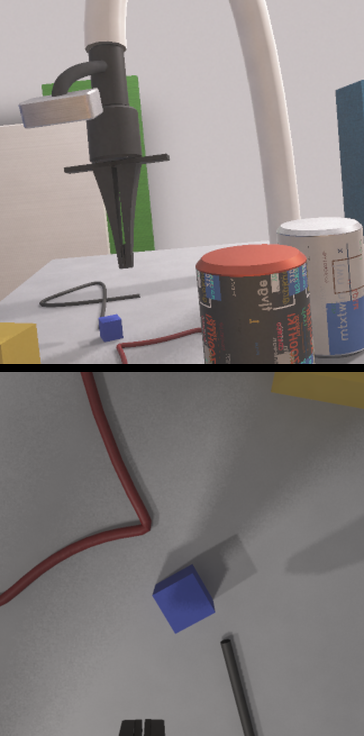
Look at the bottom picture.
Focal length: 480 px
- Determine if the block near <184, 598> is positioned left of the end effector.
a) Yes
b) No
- b)
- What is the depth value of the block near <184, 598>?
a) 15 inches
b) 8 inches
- b)
